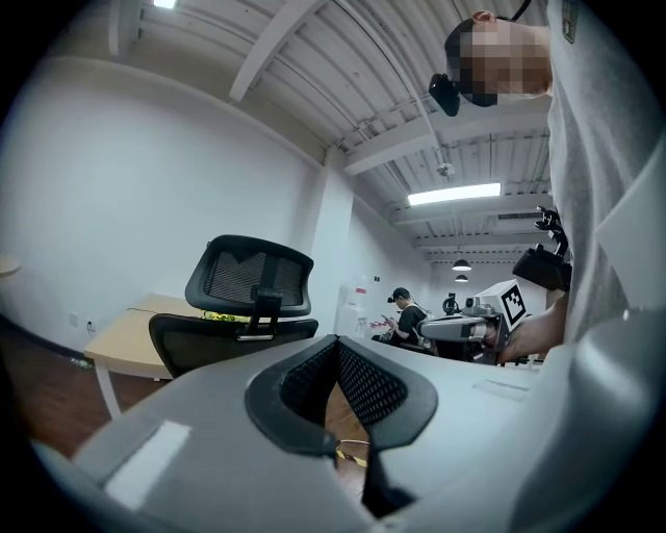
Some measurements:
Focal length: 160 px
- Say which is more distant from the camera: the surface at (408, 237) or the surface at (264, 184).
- Checking the surface at (408, 237) against the surface at (264, 184), the farther from the camera turns out to be the surface at (408, 237).
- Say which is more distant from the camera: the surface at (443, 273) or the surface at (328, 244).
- Checking the surface at (443, 273) against the surface at (328, 244), the farther from the camera turns out to be the surface at (443, 273).
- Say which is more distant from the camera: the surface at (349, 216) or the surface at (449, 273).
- Checking the surface at (349, 216) against the surface at (449, 273), the farther from the camera turns out to be the surface at (449, 273).
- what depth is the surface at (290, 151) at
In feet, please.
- The estimated depth of the surface at (290, 151) from the camera is 5.3ft.
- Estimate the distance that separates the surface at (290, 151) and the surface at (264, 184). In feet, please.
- The surface at (290, 151) and the surface at (264, 184) sit about 1.9ft from each other.
